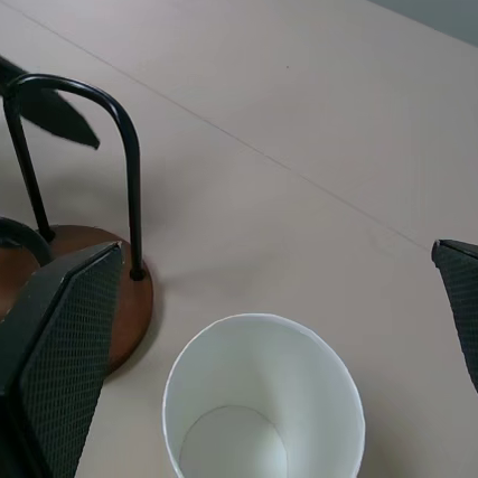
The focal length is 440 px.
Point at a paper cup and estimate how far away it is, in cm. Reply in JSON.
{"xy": [261, 400], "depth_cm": 22.4}
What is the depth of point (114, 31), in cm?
47.7
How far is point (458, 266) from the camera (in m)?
0.092
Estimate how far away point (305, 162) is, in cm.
38.3
